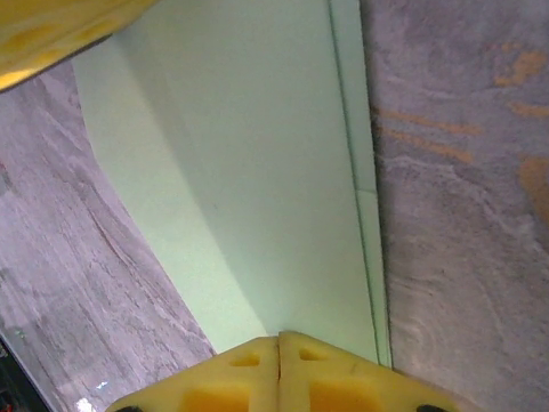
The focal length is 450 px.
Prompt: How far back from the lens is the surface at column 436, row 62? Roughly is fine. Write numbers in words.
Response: Six centimetres.

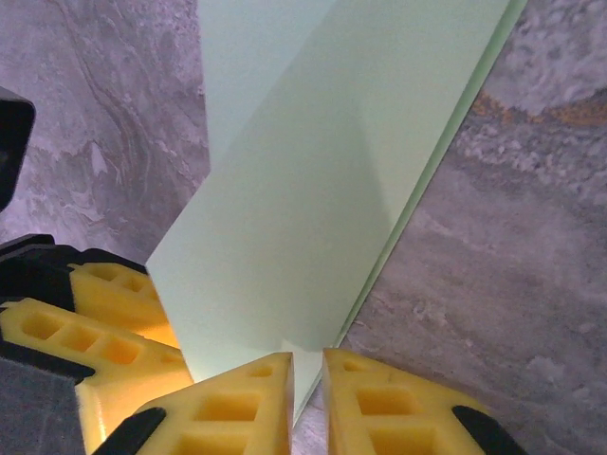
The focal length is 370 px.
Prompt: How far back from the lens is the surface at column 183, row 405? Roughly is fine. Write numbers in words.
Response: Seven centimetres.

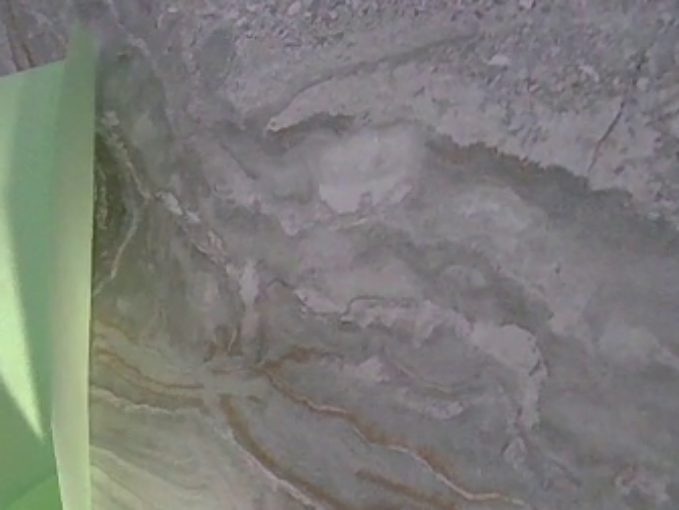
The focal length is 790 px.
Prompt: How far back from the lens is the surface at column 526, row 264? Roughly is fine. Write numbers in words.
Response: Thirteen centimetres.

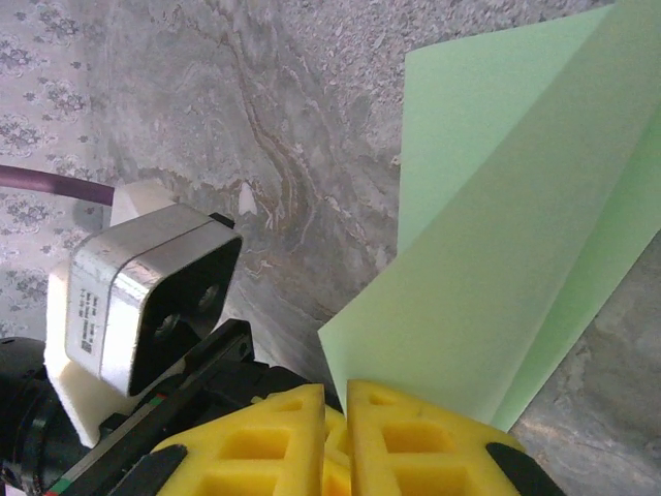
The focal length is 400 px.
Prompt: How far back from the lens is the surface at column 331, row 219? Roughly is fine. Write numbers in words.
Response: Sixteen centimetres.

